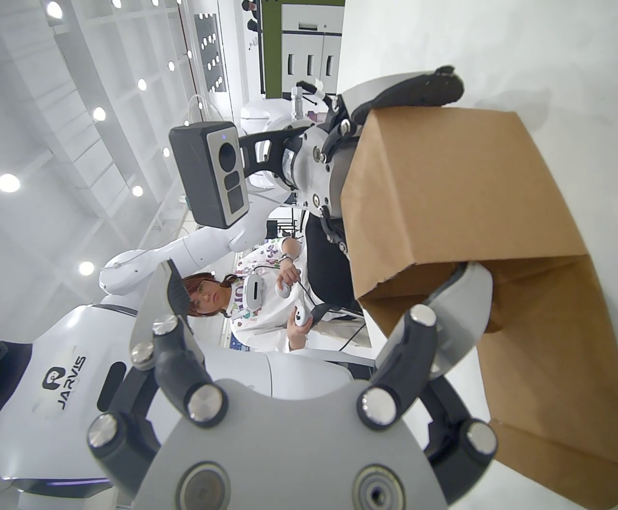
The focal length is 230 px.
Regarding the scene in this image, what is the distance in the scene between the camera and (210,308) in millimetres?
970

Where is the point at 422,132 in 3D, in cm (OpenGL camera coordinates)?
(5.7, 5.1, -10.5)

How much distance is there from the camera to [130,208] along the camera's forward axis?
188.93 inches

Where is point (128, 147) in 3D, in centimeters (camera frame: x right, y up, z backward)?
(-357.2, 193.7, -458.1)

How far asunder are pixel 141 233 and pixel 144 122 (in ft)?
8.10

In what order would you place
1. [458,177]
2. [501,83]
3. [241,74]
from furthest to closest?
1. [241,74]
2. [501,83]
3. [458,177]

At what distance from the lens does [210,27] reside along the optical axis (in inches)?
218.28

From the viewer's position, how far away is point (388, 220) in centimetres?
9.7

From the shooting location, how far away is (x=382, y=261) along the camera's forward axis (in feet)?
0.34

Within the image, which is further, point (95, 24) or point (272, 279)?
point (95, 24)

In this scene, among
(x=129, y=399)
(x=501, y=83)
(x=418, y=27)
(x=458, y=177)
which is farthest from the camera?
(x=418, y=27)

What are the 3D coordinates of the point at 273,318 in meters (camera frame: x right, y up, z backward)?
(-0.123, -0.321, -0.962)

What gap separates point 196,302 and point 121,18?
20.829 ft

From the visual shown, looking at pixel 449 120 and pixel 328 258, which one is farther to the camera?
pixel 328 258

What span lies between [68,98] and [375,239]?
227.09 inches

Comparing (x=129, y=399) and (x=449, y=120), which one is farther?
(x=449, y=120)

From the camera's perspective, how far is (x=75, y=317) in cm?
38.5

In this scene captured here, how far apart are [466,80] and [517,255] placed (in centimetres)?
13.3

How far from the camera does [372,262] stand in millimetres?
113

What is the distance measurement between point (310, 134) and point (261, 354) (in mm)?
470

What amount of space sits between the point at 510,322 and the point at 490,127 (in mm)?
100

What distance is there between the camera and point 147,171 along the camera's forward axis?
511.7cm

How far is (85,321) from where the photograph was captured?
0.37 metres
